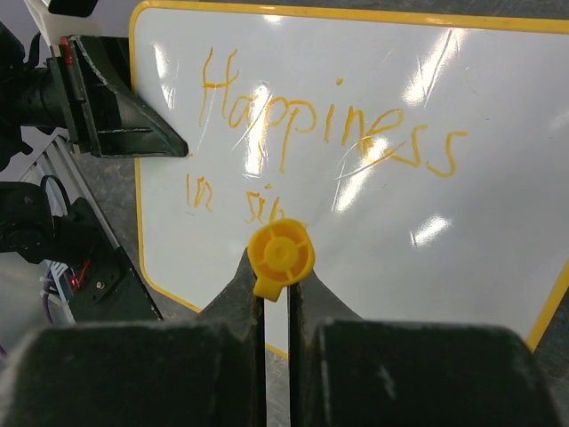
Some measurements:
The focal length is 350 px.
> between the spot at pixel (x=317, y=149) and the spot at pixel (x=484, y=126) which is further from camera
the spot at pixel (x=317, y=149)
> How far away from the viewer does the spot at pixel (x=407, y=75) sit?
about 204 mm
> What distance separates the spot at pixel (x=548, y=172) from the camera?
about 176 mm
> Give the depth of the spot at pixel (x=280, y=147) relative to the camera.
about 260 mm
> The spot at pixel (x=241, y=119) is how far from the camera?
about 268 mm
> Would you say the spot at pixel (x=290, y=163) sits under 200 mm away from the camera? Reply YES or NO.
NO
